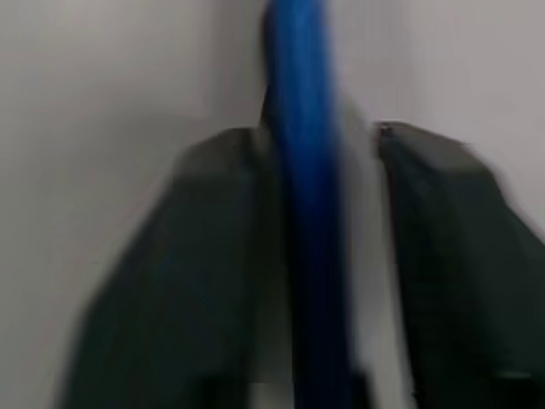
What depth does the camera see point <285, 242> at?
It's about 90 millimetres away.
Judging by depth only, is point <438, 151> nearer to the viewer than point <134, 15>?
yes
quick q: point <307, 136> under 180 millimetres from the cam?
yes
Between point <438, 151> and point <134, 15>, how far is it?
Somewhere around 54 millimetres.
How much farther from the camera is point <160, 103> than point <465, 318>?
My estimate is 43 millimetres.
Estimate the real-world distance between point <430, 41> and point <160, 103>.
It comes to 43 millimetres.
What's the range from the camera to point <430, 41>?
Estimated at 113 millimetres.
Distance from point <285, 242> to point <465, 318>?
Best guess: 29 millimetres.
